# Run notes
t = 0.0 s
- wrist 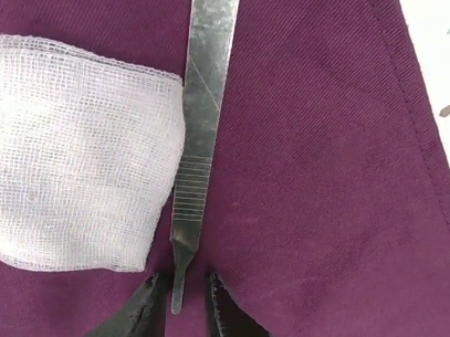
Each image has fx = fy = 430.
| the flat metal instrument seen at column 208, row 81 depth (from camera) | 11.1 centimeters |
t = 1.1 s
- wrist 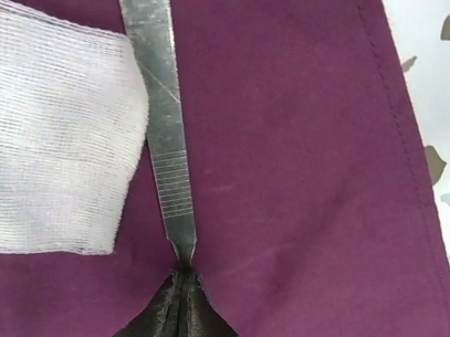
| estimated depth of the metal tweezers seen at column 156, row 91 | 11.0 centimeters |
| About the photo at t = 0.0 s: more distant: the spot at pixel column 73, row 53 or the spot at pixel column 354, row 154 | The spot at pixel column 354, row 154 |
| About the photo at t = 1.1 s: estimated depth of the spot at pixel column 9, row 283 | 13.0 centimeters |
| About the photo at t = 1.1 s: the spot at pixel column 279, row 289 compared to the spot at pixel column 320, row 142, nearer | The spot at pixel column 320, row 142 |
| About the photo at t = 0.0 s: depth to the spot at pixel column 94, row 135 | 11.2 centimeters |
